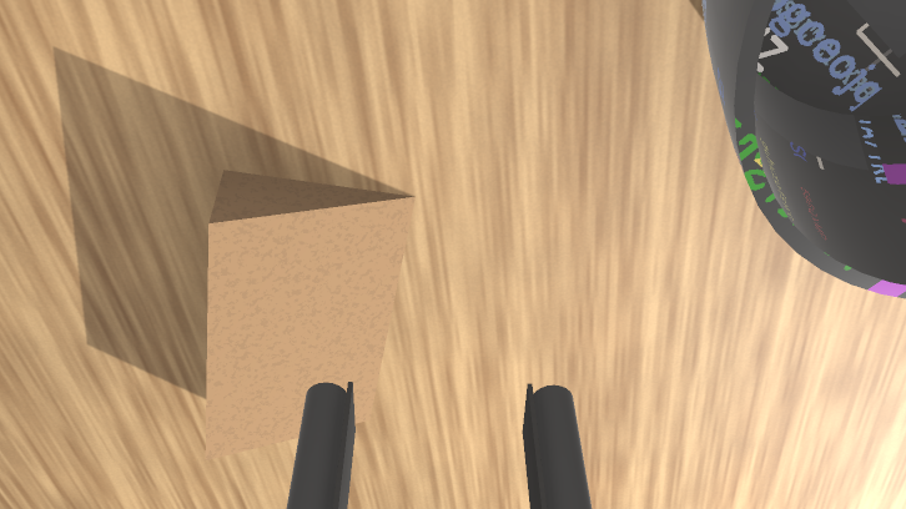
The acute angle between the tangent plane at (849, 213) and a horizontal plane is 84°.
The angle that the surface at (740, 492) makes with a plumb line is 90°.
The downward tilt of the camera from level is 50°.
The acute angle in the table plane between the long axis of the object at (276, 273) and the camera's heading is 13°.
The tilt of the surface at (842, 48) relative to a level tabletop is 0°.
